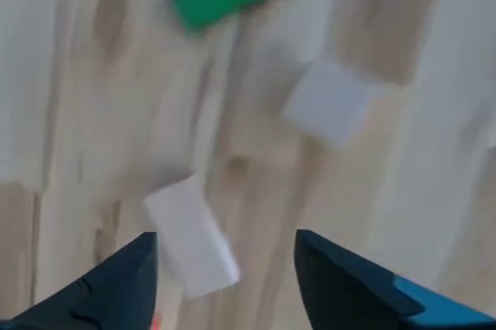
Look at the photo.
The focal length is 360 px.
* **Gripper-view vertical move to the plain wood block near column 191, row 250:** Down.
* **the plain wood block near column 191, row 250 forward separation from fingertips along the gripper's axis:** 7 centimeters.
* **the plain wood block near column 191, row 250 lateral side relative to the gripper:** Left.
